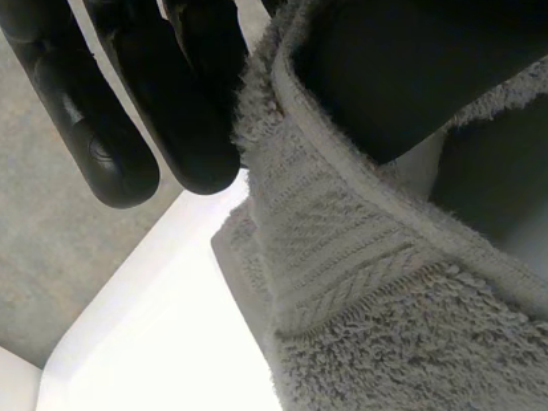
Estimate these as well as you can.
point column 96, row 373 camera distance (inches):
20.0
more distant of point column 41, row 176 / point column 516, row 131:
point column 41, row 176
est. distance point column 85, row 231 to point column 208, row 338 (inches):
14.1
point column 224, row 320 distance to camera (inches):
14.9
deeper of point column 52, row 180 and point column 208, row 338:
point column 52, row 180
